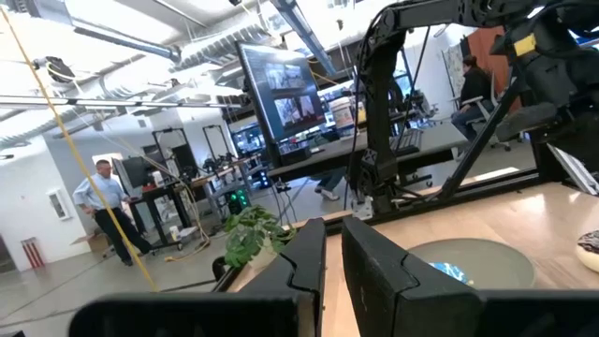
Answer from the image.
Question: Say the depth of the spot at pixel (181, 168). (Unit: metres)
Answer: It's about 4.879 m away.

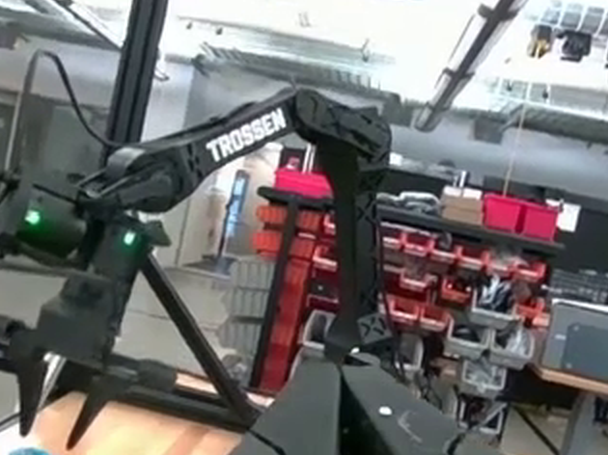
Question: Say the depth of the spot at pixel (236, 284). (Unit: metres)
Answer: It's about 2.665 m away.

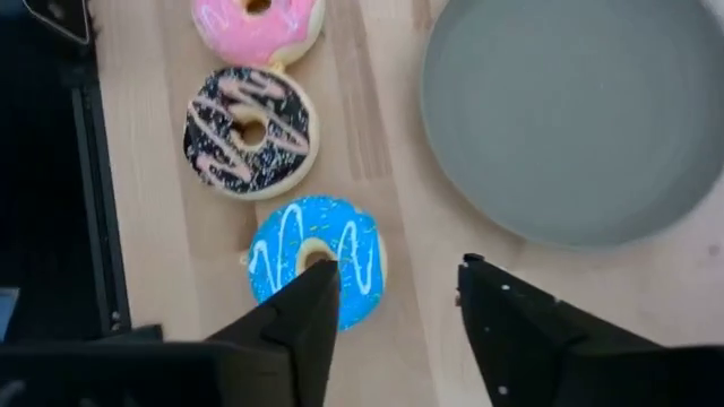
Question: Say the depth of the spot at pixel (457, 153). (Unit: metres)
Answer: It's about 0.227 m away.

